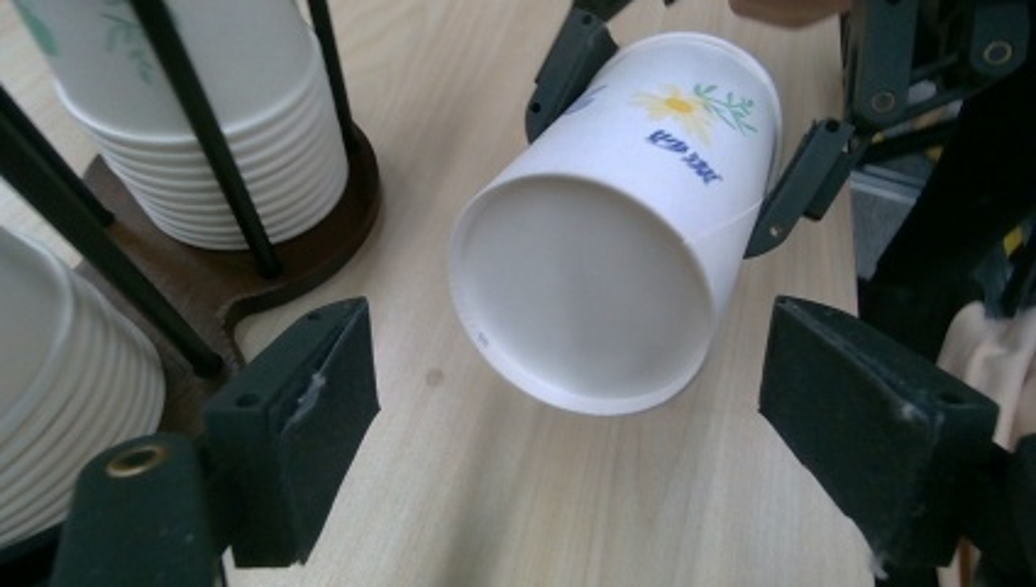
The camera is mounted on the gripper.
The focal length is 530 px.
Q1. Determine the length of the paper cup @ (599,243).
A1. 95 mm

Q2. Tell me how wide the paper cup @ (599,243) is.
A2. 48 mm

